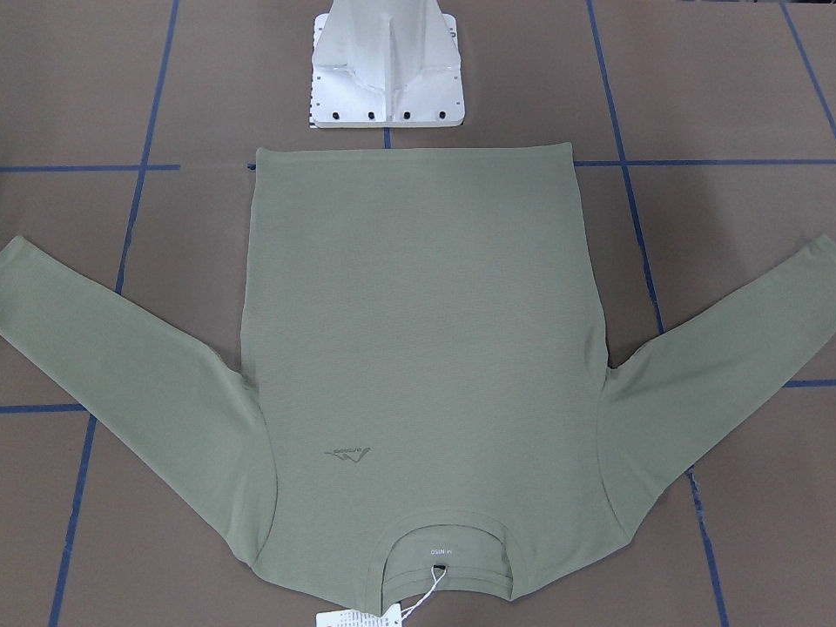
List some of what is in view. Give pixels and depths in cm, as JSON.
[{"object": "olive green long-sleeve shirt", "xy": [424, 350], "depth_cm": 86.0}, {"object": "white paper price tag", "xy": [392, 616], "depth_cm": 71.4}]
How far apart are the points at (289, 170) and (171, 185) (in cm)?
19.0
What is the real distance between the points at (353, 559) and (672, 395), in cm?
48.6
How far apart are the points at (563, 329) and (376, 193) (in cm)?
36.1
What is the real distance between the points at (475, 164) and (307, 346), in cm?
41.6
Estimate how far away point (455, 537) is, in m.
0.756
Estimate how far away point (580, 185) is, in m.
0.998
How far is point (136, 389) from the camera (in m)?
0.820
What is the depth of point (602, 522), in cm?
77.1
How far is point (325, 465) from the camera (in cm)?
78.7
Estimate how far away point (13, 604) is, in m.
0.706
